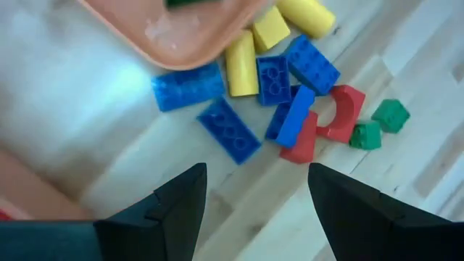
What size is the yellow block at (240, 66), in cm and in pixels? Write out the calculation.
Physical size: about 5.3 cm
Endpoints: (238, 38), (244, 95)
Apparent size = sqrt((244 - 238)^2 + (95 - 38)^2) = 57 px
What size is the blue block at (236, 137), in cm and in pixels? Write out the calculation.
Physical size: about 6.4 cm
Endpoints: (209, 107), (251, 154)
Apparent size = sqrt((251 - 209)^2 + (154 - 107)^2) = 63 px
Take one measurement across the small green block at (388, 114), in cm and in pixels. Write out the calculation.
Physical size: about 3.7 cm
Endpoints: (379, 107), (403, 125)
Apparent size = sqrt((403 - 379)^2 + (125 - 107)^2) = 30 px
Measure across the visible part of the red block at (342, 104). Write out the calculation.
Physical size: about 6.2 cm
Endpoints: (330, 139), (350, 86)
Apparent size = sqrt((350 - 330)^2 + (139 - 86)^2) = 57 px
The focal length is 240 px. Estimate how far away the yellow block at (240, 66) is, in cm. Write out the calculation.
Distance = focal length * physical size / apparent size = 240 * 5.3 / 57 = 22.3 cm
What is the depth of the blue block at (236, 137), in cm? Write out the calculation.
Distance = focal length * physical size / apparent size = 240 * 6.4 / 63 = 24.4 cm
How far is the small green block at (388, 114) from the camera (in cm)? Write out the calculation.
Distance = focal length * physical size / apparent size = 240 * 3.7 / 30 = 29.6 cm
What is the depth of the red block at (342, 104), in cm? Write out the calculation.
Distance = focal length * physical size / apparent size = 240 * 6.2 / 57 = 26.1 cm
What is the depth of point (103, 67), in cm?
21.4
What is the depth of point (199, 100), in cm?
22.2
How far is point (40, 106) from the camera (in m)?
0.205
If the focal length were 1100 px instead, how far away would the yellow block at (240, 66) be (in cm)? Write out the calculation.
Distance = focal length * physical size / apparent size = 1100 * 5.3 / 57 = 102.3 cm
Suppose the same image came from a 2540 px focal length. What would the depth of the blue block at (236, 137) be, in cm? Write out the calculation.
Distance = focal length * physical size / apparent size = 2540 * 6.4 / 63 = 258.0 cm
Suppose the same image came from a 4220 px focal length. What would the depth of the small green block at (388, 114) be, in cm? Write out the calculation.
Distance = focal length * physical size / apparent size = 4220 * 3.7 / 30 = 520.5 cm
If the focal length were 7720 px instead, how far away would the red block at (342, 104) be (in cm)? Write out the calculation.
Distance = focal length * physical size / apparent size = 7720 * 6.2 / 57 = 839.7 cm
